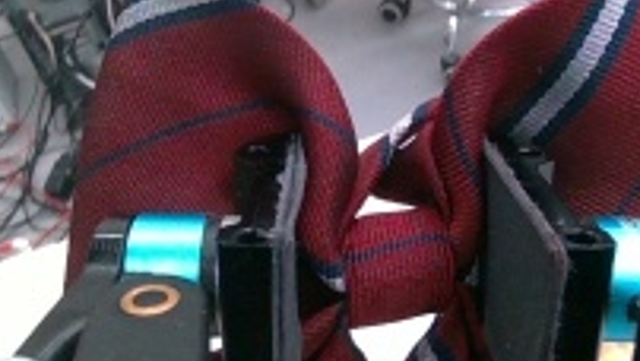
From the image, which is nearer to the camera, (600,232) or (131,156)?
(600,232)

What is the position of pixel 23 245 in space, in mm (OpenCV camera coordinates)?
(-514, 113, 1196)

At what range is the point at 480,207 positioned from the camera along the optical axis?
0.309 feet

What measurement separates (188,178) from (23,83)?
1539mm

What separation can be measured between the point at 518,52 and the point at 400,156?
2.6 centimetres

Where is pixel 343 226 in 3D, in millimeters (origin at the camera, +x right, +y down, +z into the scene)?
(3, 6, 94)

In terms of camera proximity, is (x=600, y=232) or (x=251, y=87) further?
(x=251, y=87)

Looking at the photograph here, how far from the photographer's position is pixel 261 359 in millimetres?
75

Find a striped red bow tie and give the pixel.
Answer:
[394, 254]

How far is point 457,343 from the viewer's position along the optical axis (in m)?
0.10

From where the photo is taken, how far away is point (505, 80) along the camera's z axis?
8.8cm

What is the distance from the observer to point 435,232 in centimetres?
9.6

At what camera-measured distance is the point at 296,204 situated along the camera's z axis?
0.08m

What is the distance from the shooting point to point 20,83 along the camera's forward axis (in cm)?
148.3

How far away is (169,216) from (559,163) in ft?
0.17

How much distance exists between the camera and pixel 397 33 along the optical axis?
1424 mm

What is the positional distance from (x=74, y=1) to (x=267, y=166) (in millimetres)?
1330
